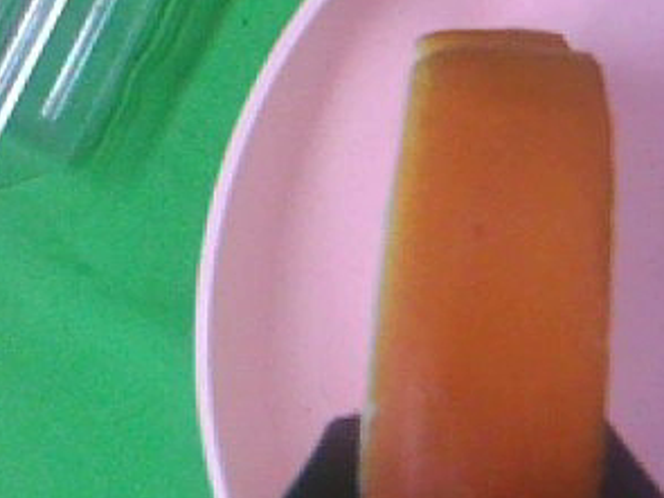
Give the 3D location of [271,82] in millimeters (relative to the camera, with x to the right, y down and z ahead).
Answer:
(-11, -30, 202)

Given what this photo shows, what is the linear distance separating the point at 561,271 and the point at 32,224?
184 millimetres

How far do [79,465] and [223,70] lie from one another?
3.68 inches

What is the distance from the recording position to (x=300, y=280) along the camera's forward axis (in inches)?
8.80

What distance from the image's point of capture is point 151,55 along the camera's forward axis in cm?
23.9

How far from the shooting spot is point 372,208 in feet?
0.727

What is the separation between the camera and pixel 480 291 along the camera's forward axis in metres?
0.089

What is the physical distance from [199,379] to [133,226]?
45 mm

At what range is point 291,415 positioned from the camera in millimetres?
225

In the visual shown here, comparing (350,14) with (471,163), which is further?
(350,14)

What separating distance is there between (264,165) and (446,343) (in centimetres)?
12.7

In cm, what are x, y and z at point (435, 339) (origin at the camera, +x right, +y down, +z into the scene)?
(0.8, 0.7, 8.9)

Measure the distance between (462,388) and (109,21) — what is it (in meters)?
0.168

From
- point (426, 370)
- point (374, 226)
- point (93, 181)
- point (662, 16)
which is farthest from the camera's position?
point (93, 181)

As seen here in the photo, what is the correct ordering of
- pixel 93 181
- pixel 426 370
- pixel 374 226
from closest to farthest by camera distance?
pixel 426 370, pixel 374 226, pixel 93 181

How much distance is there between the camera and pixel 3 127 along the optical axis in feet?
0.668

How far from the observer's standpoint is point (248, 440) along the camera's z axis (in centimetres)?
21.9

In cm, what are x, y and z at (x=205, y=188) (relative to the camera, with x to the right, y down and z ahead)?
(-2.6, -1.3, 23.8)

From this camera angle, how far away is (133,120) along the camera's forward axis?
242mm

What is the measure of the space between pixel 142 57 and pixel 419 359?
0.165 meters

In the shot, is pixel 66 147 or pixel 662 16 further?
pixel 66 147

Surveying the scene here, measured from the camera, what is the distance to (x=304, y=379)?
0.226m
